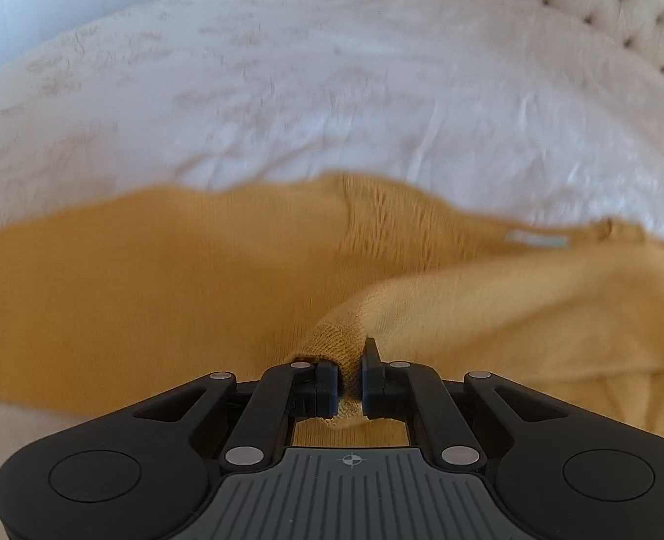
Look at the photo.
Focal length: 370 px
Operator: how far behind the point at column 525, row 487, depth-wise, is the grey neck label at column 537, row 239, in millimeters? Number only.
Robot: 170
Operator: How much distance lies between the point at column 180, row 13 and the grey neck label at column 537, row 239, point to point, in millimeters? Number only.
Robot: 601
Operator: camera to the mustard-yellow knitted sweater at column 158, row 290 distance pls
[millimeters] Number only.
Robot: 162
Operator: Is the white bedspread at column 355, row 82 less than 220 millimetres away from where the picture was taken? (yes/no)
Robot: no
